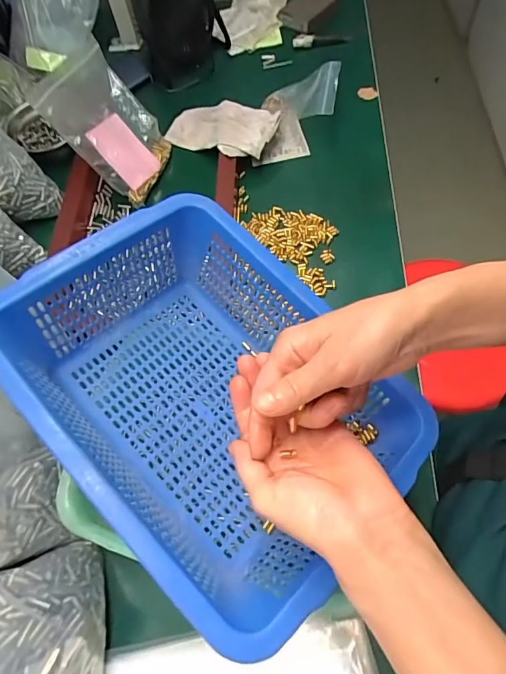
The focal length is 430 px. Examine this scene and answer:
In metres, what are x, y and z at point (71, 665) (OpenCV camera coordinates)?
(-0.141, 0.256, 0.337)

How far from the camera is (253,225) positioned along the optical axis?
60.0 centimetres

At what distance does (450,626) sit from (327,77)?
68.8cm

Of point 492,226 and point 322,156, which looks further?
point 492,226

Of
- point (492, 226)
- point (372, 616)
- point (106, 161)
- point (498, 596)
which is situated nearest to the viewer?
point (372, 616)

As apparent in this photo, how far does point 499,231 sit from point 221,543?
4.743ft

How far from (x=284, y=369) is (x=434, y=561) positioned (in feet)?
0.417

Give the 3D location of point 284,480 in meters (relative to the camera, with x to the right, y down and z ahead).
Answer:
(0.018, 0.082, 0.246)

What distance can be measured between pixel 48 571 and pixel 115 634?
93 millimetres

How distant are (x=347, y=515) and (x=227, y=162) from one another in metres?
0.535

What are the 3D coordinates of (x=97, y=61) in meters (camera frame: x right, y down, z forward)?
(-0.218, -0.386, 0.605)

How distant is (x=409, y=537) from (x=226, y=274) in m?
0.278

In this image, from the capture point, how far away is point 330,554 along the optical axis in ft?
0.737

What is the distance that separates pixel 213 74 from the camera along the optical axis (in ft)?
2.490

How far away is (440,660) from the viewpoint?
198mm

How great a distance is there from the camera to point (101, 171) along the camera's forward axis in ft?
1.958

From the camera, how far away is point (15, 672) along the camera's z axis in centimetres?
33.3

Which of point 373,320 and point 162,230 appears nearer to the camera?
point 373,320

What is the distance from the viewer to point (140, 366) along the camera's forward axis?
0.418 m

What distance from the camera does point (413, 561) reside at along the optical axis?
0.218 m

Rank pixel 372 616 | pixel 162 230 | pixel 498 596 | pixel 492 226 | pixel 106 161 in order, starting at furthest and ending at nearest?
pixel 492 226, pixel 106 161, pixel 162 230, pixel 498 596, pixel 372 616

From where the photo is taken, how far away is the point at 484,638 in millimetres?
205

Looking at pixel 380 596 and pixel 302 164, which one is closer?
pixel 380 596
